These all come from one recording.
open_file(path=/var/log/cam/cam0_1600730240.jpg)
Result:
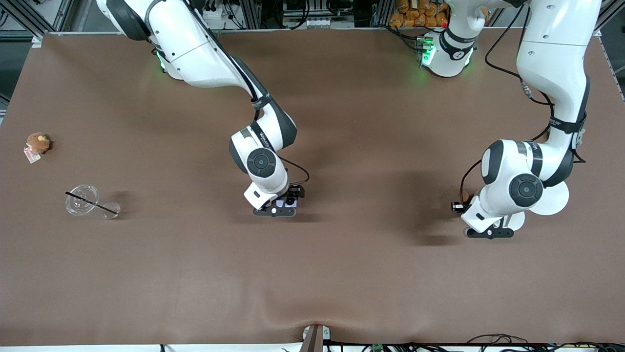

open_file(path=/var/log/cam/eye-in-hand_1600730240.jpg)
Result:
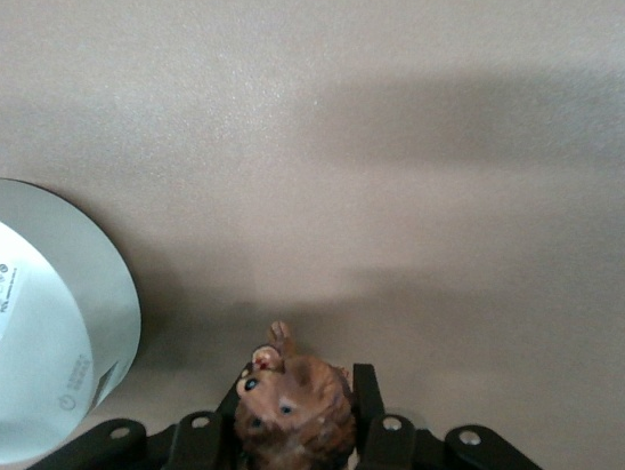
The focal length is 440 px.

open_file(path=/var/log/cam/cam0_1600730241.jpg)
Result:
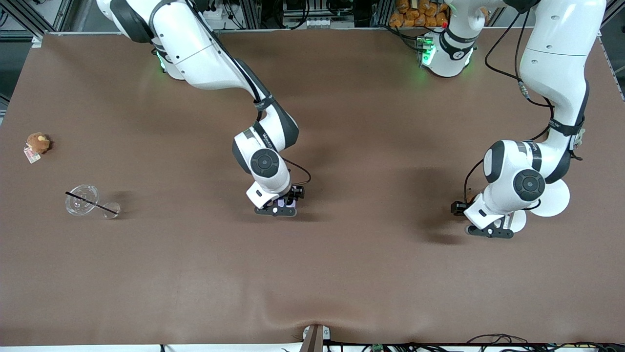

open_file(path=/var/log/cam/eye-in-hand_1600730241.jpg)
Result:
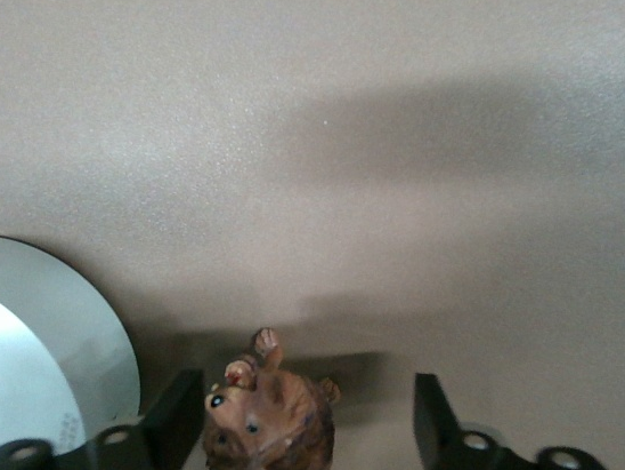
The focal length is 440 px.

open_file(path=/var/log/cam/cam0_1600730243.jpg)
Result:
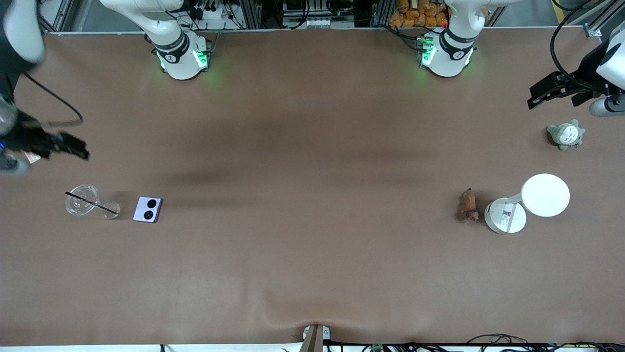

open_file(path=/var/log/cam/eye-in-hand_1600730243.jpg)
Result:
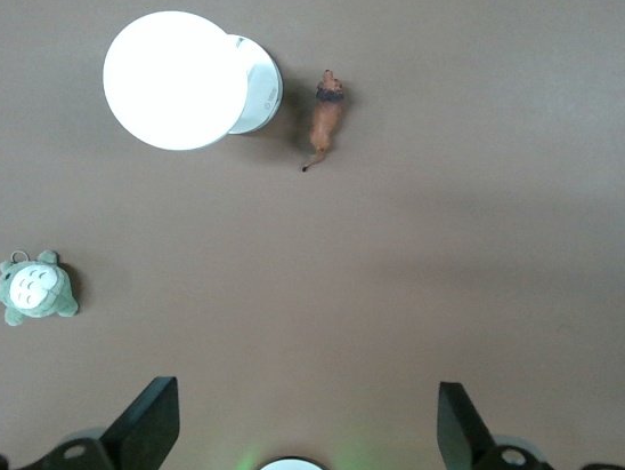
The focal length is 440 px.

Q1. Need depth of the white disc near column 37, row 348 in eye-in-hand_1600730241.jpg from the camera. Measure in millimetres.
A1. approximately 140 mm

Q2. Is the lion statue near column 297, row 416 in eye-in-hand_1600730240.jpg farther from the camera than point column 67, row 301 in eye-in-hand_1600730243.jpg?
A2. no

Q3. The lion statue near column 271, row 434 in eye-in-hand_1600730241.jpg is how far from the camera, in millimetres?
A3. approximately 106 mm

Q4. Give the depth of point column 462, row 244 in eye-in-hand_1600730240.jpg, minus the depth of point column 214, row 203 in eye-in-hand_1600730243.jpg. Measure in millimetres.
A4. -441 mm

